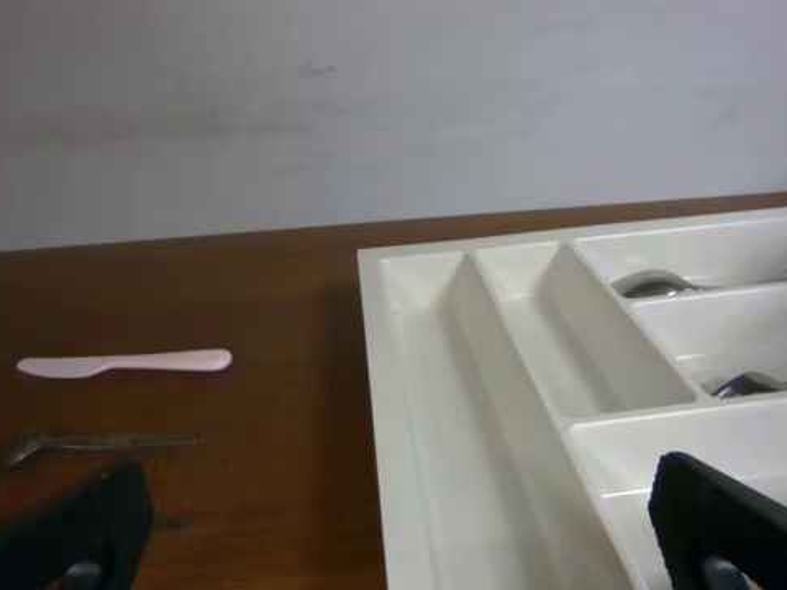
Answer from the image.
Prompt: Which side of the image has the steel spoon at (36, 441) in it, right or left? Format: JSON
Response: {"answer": "left"}

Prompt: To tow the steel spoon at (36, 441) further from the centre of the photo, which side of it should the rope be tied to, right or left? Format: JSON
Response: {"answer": "left"}

